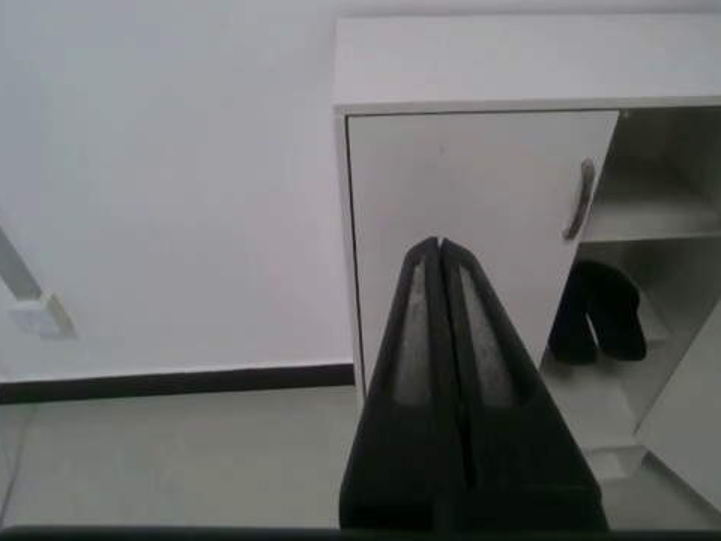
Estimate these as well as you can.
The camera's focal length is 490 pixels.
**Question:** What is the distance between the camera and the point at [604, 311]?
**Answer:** Its depth is about 68.9 centimetres.

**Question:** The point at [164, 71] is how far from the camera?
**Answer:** Its depth is about 60.2 centimetres.

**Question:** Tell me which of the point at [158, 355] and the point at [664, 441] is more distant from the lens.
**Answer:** The point at [158, 355].

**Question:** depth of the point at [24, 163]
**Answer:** I'd estimate 67.6 centimetres.

